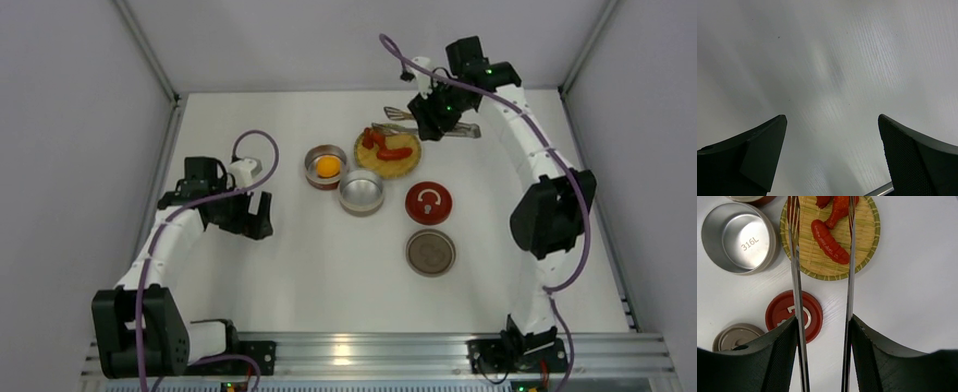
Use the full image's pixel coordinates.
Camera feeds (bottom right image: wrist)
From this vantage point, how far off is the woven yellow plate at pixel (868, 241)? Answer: Maybe 293 mm.
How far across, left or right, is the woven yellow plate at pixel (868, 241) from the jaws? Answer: That's 80 mm to the right.
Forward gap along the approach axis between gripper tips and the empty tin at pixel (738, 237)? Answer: Still 197 mm.
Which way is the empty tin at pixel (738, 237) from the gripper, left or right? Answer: The empty tin at pixel (738, 237)? left.
